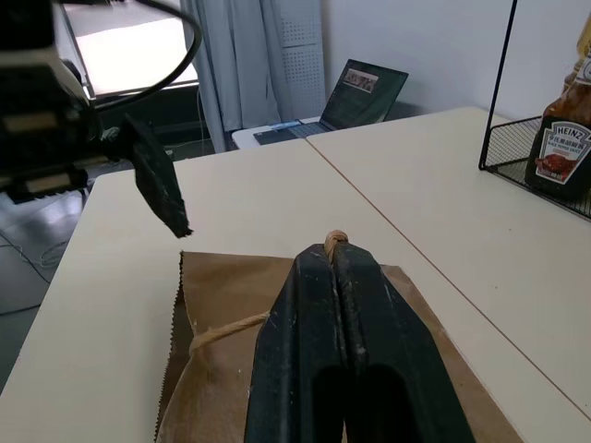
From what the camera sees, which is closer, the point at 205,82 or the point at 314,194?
the point at 314,194

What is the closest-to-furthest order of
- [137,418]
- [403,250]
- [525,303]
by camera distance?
1. [137,418]
2. [525,303]
3. [403,250]

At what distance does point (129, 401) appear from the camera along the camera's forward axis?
0.26 meters

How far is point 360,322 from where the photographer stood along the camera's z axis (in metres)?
0.06

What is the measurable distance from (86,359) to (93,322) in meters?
0.04

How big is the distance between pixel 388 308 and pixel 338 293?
11 millimetres

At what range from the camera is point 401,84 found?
955mm

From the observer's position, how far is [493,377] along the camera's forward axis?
0.843 ft

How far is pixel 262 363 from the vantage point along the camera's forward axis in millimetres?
61

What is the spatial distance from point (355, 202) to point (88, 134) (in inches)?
14.15

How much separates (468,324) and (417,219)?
0.17m

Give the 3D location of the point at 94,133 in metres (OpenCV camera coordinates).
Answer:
(-0.103, -0.046, 0.189)

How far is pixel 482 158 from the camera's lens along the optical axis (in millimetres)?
524

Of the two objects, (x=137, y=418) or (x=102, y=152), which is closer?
(x=102, y=152)

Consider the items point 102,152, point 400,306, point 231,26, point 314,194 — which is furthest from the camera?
point 231,26

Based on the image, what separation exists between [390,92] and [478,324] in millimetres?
823

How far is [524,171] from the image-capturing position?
517 mm

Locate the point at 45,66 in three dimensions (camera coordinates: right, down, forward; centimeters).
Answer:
(-11.3, -7.1, 16.4)

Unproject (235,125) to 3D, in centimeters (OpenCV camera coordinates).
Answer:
(-23.4, -39.9, 150.1)

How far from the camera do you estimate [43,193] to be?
191 millimetres

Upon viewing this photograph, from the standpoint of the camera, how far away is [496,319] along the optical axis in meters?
0.30

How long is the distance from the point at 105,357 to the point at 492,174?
0.53 m

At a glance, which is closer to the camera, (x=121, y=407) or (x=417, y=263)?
(x=121, y=407)
